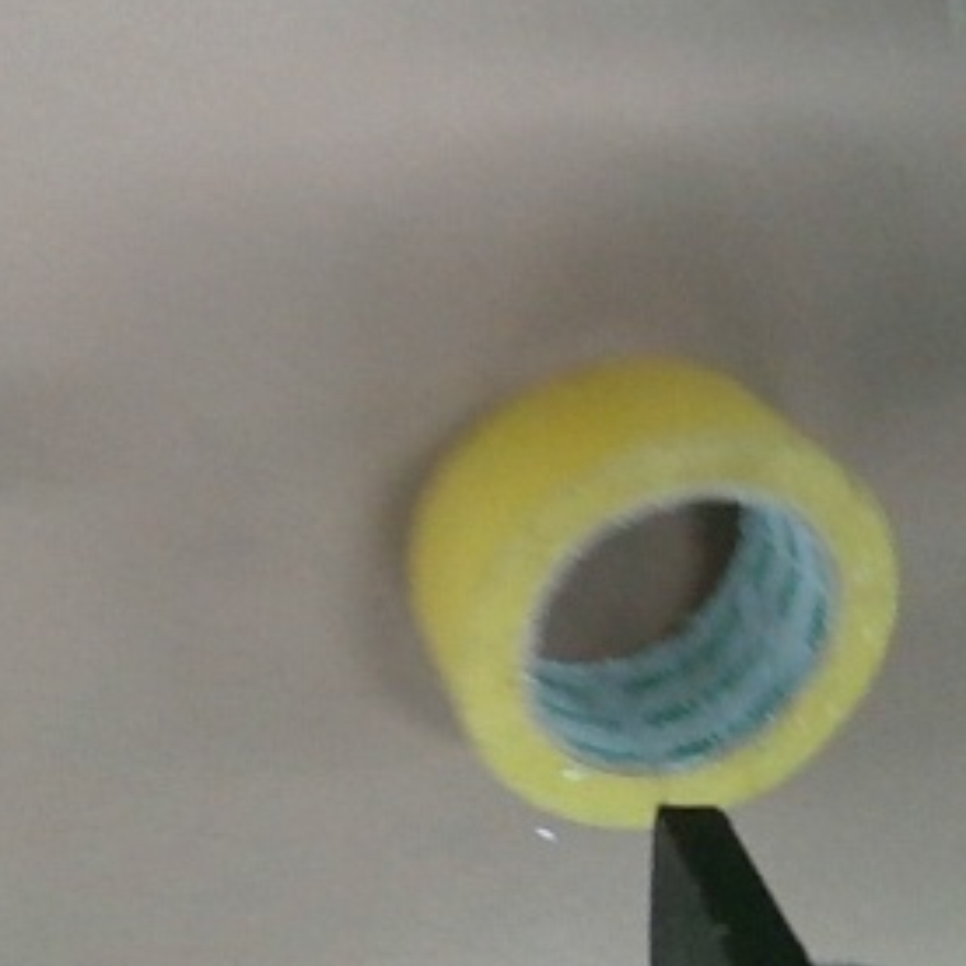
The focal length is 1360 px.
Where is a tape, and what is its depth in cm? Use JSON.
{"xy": [719, 708], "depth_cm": 34.8}
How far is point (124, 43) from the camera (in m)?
0.296
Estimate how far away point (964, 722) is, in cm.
40.7
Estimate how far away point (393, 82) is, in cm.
30.9
